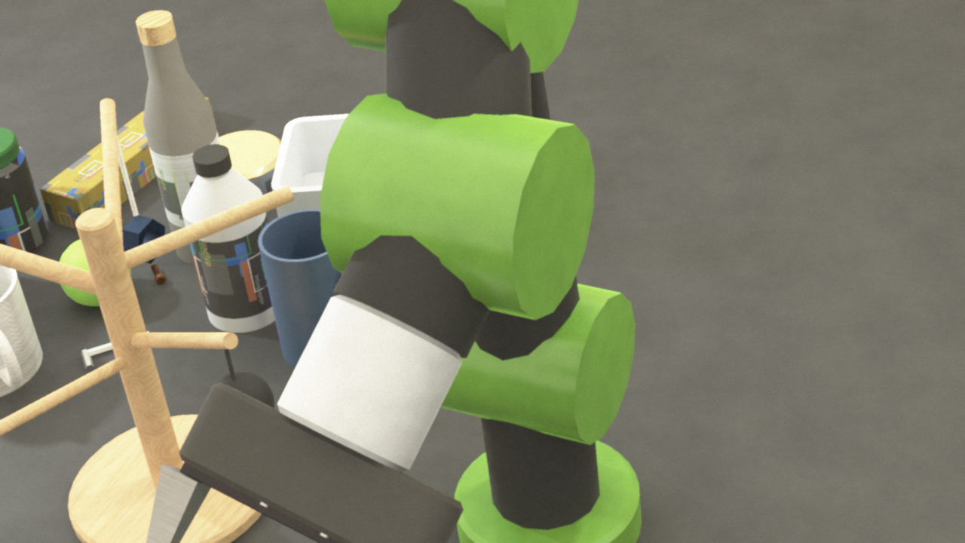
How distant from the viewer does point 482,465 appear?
4.023ft

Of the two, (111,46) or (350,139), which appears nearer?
(350,139)

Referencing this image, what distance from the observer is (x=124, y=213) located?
5.272 ft

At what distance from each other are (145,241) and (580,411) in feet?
1.471

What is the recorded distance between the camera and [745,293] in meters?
1.412

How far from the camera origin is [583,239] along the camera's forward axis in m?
0.896

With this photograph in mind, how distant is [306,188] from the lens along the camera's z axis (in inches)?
58.94

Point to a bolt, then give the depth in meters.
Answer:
[157, 274], 1.505 meters

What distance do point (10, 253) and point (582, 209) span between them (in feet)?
1.531

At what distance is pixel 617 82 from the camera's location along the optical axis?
170.7 cm

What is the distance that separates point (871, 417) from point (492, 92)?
540 millimetres

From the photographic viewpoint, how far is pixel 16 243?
1.550 metres

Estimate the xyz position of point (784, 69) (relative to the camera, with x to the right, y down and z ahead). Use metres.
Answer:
(0.300, -0.201, 1.695)

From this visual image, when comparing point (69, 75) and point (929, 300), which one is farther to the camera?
point (69, 75)

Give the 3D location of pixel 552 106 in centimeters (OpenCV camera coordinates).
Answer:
(6.9, -16.2, 168.3)

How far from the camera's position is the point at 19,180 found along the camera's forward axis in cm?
152.6

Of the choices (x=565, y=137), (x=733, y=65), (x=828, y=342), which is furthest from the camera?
(x=733, y=65)

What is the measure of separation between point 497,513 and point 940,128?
2.118ft
